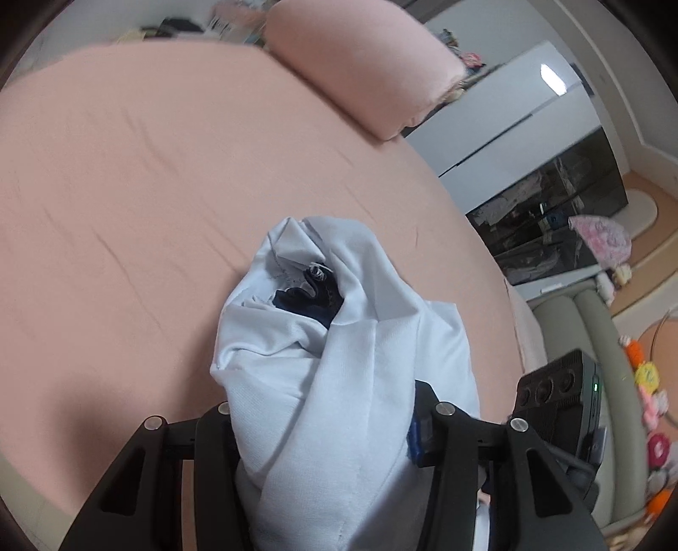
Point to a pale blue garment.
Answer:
(340, 381)

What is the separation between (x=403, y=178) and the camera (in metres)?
0.691

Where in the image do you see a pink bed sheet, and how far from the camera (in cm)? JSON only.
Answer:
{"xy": [126, 212], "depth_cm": 16.2}

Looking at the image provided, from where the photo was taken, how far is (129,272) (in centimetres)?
15.2

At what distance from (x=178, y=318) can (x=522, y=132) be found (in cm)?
216.1

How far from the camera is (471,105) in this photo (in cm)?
131.1

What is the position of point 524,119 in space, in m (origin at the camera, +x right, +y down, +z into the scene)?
(1.353, -1.193, 1.203)

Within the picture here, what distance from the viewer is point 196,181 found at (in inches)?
8.96

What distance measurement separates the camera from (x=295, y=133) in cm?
40.5

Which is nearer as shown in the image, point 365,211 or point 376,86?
point 365,211

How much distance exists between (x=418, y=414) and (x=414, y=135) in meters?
1.939

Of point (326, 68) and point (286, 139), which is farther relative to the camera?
point (326, 68)

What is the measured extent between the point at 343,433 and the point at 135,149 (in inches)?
11.92

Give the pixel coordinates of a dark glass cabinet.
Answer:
[551,212]

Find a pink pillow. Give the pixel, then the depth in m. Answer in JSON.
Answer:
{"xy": [359, 68], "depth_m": 0.486}

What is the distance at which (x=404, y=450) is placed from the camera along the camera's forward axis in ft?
0.259

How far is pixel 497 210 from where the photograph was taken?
175.9cm

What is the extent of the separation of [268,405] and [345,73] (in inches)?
28.65

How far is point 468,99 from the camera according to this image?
1292mm

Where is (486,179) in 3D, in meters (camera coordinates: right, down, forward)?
(1.139, -0.804, 1.620)

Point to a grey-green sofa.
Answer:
(592, 340)

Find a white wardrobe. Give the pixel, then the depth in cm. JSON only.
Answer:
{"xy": [508, 107], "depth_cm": 119.8}
